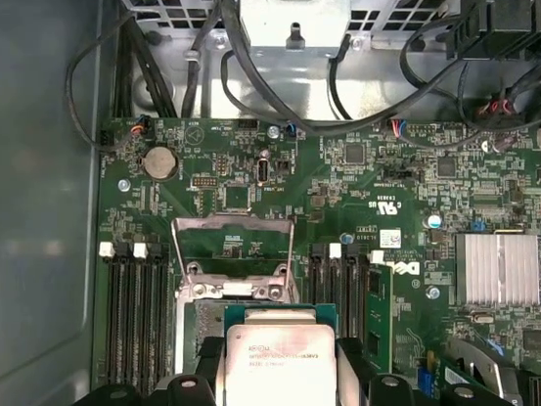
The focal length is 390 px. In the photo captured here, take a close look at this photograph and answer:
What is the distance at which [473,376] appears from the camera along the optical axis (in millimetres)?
193

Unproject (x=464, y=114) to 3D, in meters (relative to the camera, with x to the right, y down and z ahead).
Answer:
(0.119, -0.054, 0.241)

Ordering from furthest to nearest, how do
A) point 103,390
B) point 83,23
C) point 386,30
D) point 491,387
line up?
point 386,30
point 83,23
point 491,387
point 103,390

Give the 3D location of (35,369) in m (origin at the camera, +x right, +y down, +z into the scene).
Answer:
(-0.114, 0.081, 0.183)

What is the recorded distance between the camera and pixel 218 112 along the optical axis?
0.26 meters

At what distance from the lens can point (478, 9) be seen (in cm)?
17.7

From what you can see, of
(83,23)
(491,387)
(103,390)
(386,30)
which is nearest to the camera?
(103,390)

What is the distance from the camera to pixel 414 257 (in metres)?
0.24

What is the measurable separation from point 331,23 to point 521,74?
15.3 cm

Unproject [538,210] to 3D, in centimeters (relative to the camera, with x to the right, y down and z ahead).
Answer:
(16.8, 0.5, 24.6)

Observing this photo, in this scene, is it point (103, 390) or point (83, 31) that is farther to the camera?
point (83, 31)

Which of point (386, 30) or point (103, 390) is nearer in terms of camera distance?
point (103, 390)

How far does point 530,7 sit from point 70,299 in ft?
0.90

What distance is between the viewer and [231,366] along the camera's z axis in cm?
15.2

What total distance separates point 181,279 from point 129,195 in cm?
6.3

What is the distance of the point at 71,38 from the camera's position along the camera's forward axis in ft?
0.69

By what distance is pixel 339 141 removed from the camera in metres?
0.25

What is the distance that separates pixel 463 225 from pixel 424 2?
13.5cm

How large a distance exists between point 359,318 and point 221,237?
0.320ft

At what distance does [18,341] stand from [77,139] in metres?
0.11

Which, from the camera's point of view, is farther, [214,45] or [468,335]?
[214,45]

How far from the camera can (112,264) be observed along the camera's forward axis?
23.5cm

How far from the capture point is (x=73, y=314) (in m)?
0.22
